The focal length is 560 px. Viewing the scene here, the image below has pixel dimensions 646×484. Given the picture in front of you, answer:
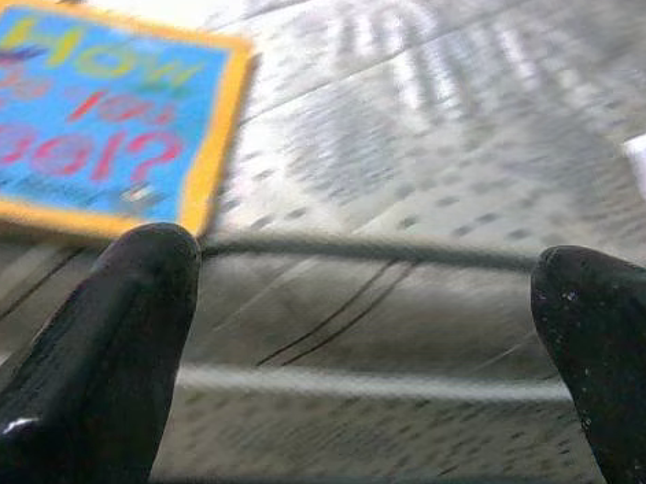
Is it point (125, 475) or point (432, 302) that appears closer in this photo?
point (125, 475)

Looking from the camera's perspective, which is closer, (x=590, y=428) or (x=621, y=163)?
(x=590, y=428)

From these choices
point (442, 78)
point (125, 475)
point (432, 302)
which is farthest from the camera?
point (442, 78)

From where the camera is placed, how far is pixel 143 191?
0.243m

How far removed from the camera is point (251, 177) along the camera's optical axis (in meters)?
0.273

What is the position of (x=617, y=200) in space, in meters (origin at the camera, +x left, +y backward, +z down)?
(-0.155, -0.290, -0.022)

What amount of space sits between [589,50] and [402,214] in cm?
26.2

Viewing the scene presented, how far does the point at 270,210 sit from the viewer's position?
0.259m

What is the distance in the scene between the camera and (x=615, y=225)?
27.7 cm

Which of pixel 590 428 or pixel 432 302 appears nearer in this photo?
pixel 590 428

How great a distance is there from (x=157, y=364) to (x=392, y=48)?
34.3 centimetres

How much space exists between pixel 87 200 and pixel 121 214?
0.016 metres

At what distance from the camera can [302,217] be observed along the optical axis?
0.259 meters

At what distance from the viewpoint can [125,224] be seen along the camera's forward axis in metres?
0.228

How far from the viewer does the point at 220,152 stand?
0.272 metres

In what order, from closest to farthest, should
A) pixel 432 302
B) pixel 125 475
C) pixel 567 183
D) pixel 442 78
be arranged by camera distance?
pixel 125 475
pixel 432 302
pixel 567 183
pixel 442 78

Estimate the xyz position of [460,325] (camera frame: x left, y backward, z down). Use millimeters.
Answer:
(-62, -255, 38)

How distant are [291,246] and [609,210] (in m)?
0.167

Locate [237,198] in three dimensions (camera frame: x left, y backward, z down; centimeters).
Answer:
(4.0, -26.2, -2.1)

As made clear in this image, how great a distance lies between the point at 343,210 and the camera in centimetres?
26.4

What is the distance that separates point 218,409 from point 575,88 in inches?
12.00

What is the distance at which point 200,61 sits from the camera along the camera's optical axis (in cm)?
32.6

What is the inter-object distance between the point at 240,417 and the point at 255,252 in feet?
0.323
